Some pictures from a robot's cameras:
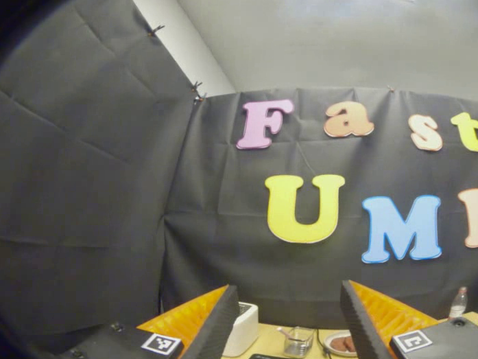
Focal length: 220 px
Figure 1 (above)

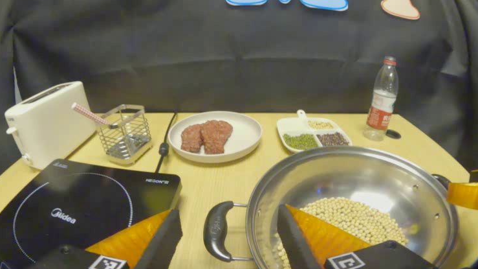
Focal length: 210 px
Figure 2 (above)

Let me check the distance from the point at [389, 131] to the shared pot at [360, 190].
13.4 inches

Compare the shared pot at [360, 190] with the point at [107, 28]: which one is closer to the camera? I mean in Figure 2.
the shared pot at [360, 190]

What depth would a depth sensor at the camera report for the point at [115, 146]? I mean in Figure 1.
33.1 inches

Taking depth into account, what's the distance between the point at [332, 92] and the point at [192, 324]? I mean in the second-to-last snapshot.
54.9 inches

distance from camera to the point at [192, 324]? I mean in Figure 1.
3.6 inches

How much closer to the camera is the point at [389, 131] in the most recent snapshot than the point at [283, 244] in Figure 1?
15.8 inches

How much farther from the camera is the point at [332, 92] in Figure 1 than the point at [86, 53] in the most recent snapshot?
24.8 inches

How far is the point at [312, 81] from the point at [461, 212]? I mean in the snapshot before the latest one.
100.4 inches

